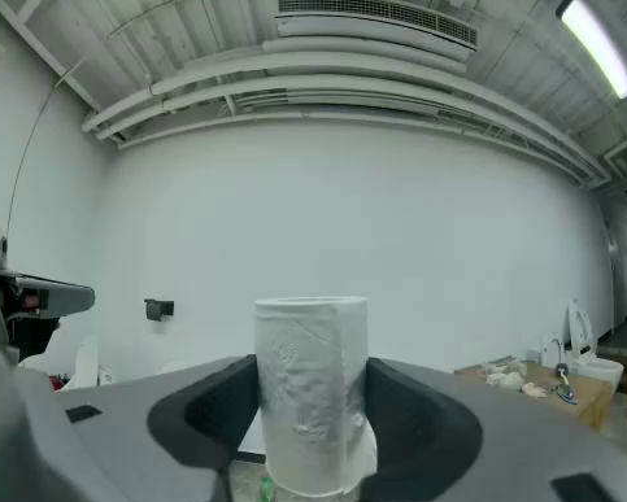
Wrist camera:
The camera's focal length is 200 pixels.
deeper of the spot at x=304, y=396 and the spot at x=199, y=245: The spot at x=199, y=245
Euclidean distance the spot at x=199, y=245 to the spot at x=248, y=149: 77.9 centimetres
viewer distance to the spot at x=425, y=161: 131.2 centimetres
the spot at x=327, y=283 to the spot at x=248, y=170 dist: 94.5 centimetres
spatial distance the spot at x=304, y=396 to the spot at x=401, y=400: 5.2 centimetres
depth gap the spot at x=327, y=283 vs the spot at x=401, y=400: 105.5 centimetres
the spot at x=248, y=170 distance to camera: 129.9 centimetres
